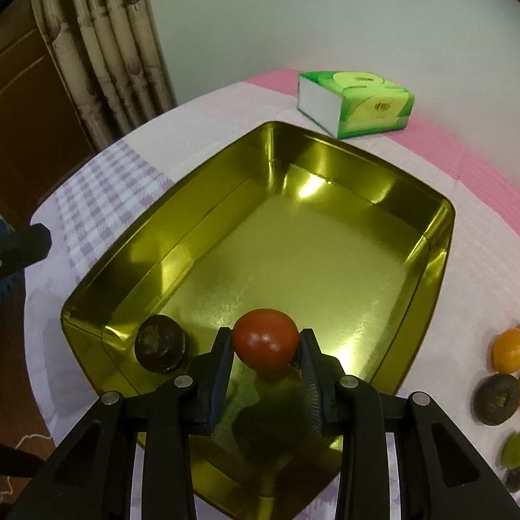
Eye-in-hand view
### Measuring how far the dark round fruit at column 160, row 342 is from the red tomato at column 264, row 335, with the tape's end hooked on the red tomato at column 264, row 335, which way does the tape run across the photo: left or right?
left

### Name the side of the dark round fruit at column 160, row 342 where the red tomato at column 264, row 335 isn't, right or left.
left

